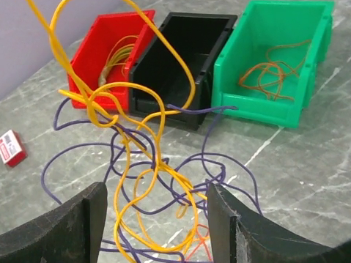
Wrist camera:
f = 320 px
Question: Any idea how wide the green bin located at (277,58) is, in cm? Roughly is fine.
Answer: 12 centimetres

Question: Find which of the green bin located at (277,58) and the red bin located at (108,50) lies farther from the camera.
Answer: The red bin

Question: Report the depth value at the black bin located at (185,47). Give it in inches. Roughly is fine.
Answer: 22 inches

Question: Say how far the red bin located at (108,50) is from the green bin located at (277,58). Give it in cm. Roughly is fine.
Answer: 31 centimetres

